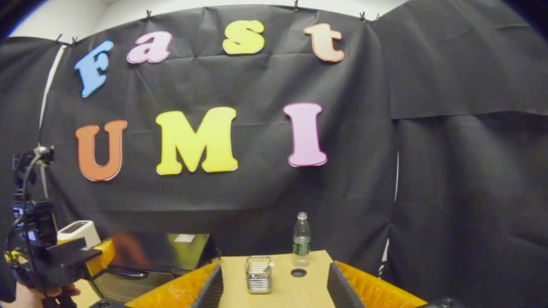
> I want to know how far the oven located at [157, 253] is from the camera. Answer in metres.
It's about 0.42m away.
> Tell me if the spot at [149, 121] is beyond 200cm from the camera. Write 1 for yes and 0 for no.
0
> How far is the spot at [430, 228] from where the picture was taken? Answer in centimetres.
Maybe 63cm.
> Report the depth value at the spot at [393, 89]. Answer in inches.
Around 36in.
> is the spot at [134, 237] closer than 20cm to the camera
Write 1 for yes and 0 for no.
0
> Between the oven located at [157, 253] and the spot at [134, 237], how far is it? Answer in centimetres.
It's about 16cm.
